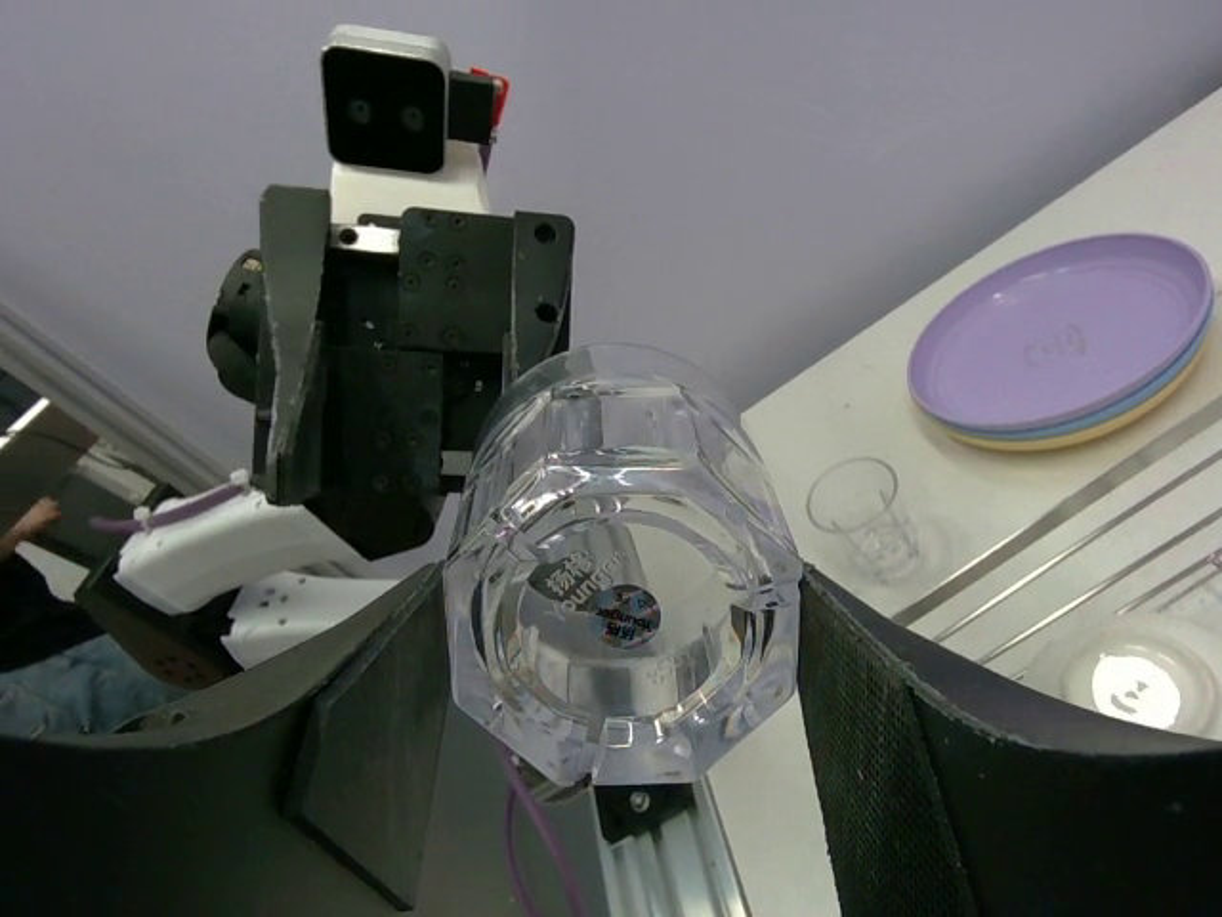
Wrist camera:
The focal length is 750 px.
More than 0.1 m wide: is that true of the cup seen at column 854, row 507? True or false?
False
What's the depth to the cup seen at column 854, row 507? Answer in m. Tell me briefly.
Looks like 0.585 m.
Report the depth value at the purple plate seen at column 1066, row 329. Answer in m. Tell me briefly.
0.547 m from the camera.
